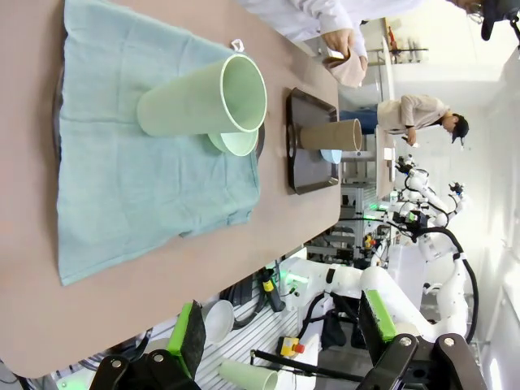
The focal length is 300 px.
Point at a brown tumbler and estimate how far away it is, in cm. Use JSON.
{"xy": [342, 136], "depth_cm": 73.5}
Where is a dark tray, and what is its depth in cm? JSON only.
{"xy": [311, 174], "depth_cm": 89.5}
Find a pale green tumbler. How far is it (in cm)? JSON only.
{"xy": [221, 97], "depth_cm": 27.4}
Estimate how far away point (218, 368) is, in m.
0.775
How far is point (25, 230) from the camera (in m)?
0.248
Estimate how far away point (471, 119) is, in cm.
353.2
